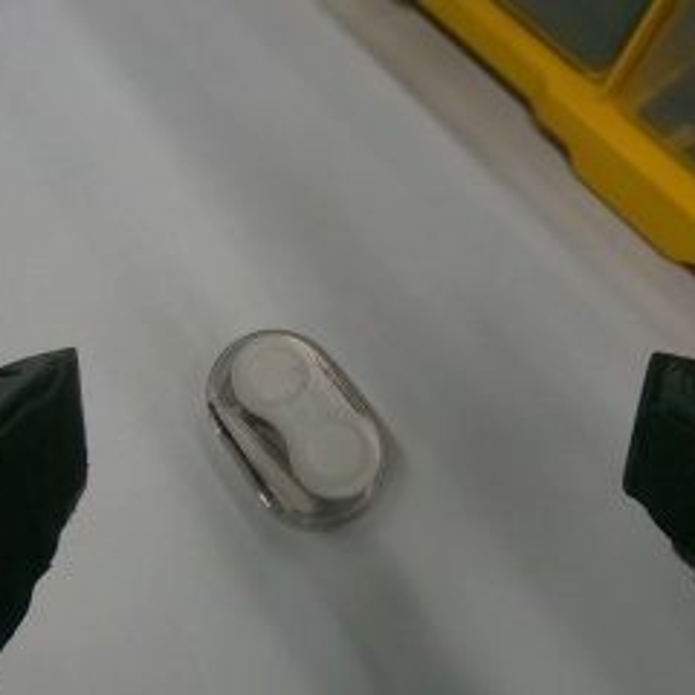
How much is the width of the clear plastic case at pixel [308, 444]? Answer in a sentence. The clear plastic case at pixel [308, 444] is roughly 4.2 centimetres across.
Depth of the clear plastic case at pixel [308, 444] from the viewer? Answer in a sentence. Along the camera's viewing axis, the clear plastic case at pixel [308, 444] is 18.5 centimetres out.
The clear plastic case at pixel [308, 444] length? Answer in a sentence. The span of the clear plastic case at pixel [308, 444] along its longest direction is 6.4 centimetres.
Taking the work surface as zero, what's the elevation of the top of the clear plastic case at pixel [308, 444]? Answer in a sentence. Measured up from the work surface, the highest point of the clear plastic case at pixel [308, 444] is at 1.9 centimetres.
